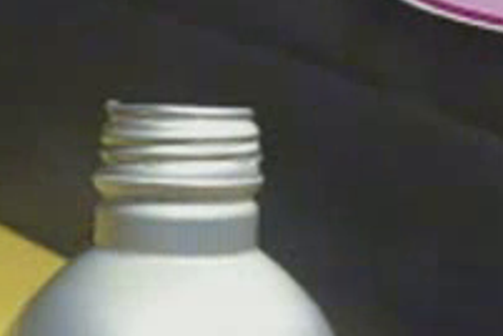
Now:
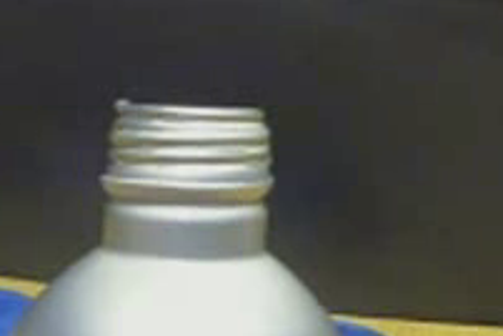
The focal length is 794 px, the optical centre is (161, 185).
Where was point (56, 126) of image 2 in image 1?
[363, 236]
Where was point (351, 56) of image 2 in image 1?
out of view
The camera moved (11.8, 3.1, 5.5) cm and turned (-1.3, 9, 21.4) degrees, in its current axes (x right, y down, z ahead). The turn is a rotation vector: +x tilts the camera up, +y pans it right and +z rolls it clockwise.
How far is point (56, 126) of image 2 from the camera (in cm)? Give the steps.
Same point in image 1: (363, 236)
Lens distortion: too large to triangulate
Depth ≈ 47.0 cm
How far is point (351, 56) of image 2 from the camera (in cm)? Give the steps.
Same point in image 1: out of view, so can't triangulate
Depth ≈ 40.7 cm
